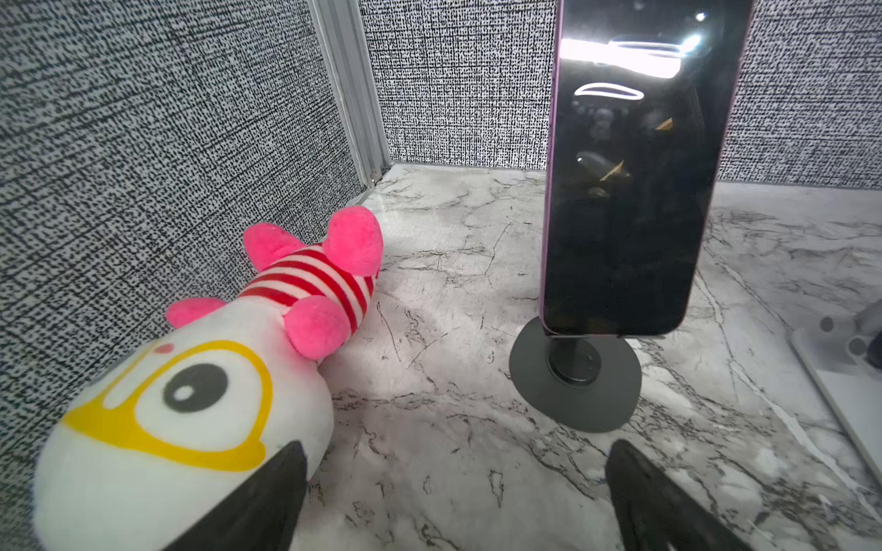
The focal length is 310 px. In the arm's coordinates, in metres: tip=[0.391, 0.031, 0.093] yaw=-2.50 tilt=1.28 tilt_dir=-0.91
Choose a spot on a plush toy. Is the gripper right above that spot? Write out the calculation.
Plush toy: at (182, 454)
Going straight down, the gripper lands at: (463, 529)
Error right in the picture: about -0.104 m
Error up in the picture: about 0.011 m
Picture right, in the arm's axes = (cos(yaw), sin(yaw)) = (cos(-2.50), sin(-2.50)) = (-0.801, -0.598)
Picture up, in the arm's axes = (-sin(yaw), cos(yaw)) = (0.598, -0.801)
Move = error right * picture right + error up * picture up = -0.104 * (-0.801, -0.598) + 0.011 * (0.598, -0.801) = (0.090, 0.053) m
New position = tip + move = (0.391, 0.031) + (0.090, 0.053) = (0.481, 0.084) m
Distance to move = sqrt(0.090^2 + 0.053^2) = 0.104 m
Lined up (within 0.02 m)? 0.104 >= 0.02, so no
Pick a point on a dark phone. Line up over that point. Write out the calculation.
Dark phone: at (647, 56)
Going straight down, the gripper lands at: (463, 529)
Error right in the picture: about 0.082 m
Error up in the picture: about 0.112 m
Picture right, in the arm's axes = (cos(yaw), sin(yaw)) = (cos(-2.50), sin(-2.50)) = (-0.801, -0.598)
Picture up, in the arm's axes = (-sin(yaw), cos(yaw)) = (0.598, -0.801)
Move = error right * picture right + error up * picture up = 0.082 * (-0.801, -0.598) + 0.112 * (0.598, -0.801) = (0.001, -0.139) m
New position = tip + move = (0.391, 0.031) + (0.001, -0.139) = (0.392, -0.108) m
Distance to move = sqrt(0.001^2 + (-0.139)^2) = 0.139 m
Lined up before moving (within 0.02 m)? 0.139 >= 0.02, so no
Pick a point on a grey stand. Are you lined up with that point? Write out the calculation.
Grey stand: at (577, 377)
Going straight down, the gripper lands at: (463, 529)
Error right in the picture: about 0.077 m
Error up in the picture: about 0.073 m
Picture right, in the arm's axes = (cos(yaw), sin(yaw)) = (cos(-2.50), sin(-2.50)) = (-0.801, -0.598)
Picture up, in the arm's axes = (-sin(yaw), cos(yaw)) = (0.598, -0.801)
Move = error right * picture right + error up * picture up = 0.077 * (-0.801, -0.598) + 0.073 * (0.598, -0.801) = (-0.018, -0.105) m
New position = tip + move = (0.391, 0.031) + (-0.018, -0.105) = (0.373, -0.074) m
Distance to move = sqrt((-0.018)^2 + (-0.105)^2) = 0.107 m
Lined up (within 0.02 m)? 0.107 >= 0.02, so no
